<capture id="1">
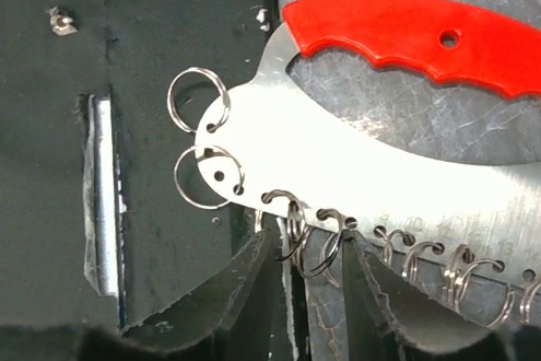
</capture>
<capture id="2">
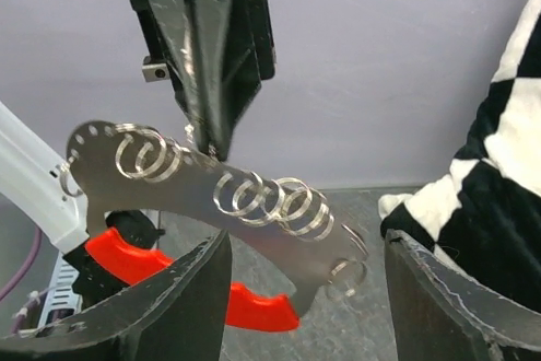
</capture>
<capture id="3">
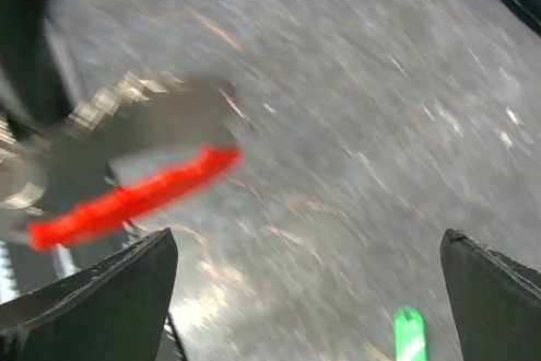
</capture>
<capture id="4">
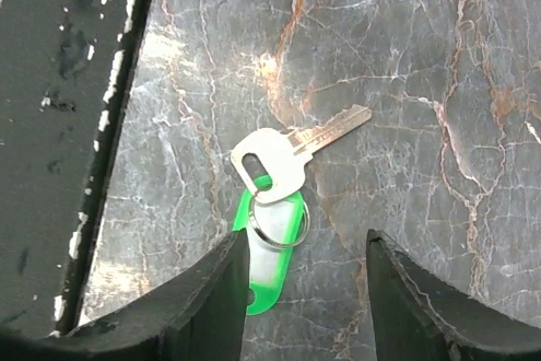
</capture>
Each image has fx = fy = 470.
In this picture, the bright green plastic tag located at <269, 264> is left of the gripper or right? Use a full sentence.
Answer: Horizontally, the bright green plastic tag located at <269, 264> is offset from the gripper to the left.
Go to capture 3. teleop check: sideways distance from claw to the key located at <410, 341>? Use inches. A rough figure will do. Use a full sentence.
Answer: The off-center distance of the key located at <410, 341> from the gripper centerline is 3 inches right.
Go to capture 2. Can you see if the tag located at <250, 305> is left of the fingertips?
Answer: yep
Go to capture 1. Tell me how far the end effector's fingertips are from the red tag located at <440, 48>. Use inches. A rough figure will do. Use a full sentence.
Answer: The straight-line distance between the gripper tips and the red tag located at <440, 48> is 3 inches.
